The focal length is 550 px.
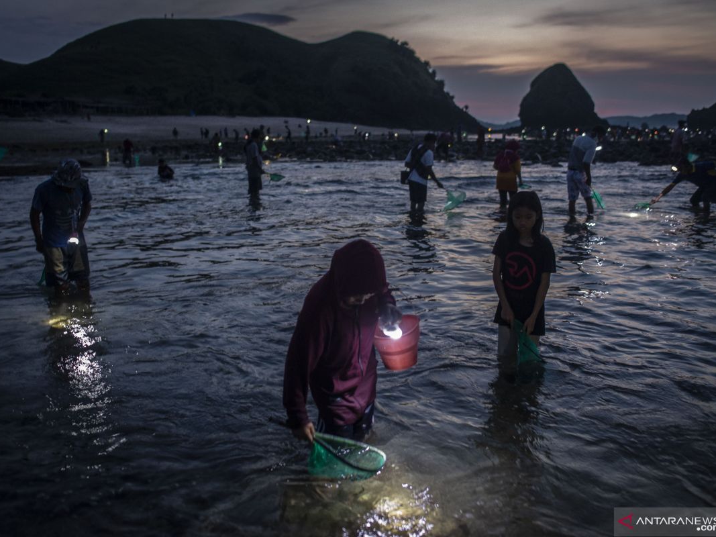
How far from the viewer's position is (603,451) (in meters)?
3.68

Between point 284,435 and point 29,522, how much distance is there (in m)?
1.59

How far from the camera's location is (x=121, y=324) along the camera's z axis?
6.28m

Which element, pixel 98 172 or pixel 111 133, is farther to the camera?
pixel 111 133

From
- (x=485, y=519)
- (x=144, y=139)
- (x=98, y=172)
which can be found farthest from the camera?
(x=144, y=139)

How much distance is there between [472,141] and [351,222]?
62.5 m

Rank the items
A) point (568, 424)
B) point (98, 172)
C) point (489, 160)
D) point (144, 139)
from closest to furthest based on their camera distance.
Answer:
point (568, 424) < point (98, 172) < point (489, 160) < point (144, 139)

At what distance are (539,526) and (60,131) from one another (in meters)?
62.3

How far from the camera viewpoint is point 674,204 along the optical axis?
51.2 feet

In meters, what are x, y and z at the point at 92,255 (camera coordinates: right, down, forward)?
(-4.76, -0.24, 10.01)

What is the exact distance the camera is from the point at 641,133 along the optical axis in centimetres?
7596

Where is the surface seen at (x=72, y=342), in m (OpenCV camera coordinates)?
(-2.94, 0.76, 5.73)

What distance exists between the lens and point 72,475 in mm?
3496

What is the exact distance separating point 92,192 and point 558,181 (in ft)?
61.1

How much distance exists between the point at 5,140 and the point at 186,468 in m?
54.5

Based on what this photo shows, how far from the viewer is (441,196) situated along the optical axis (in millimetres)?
19026

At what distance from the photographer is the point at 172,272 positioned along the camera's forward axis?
343 inches

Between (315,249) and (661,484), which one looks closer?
(661,484)

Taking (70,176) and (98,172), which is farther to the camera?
(98,172)

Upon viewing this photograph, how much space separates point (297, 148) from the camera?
173 ft

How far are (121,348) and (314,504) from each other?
3.25m

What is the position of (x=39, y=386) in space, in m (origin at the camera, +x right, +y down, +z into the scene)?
(-2.70, 1.00, 4.74)

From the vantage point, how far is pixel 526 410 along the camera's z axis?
13.9 ft
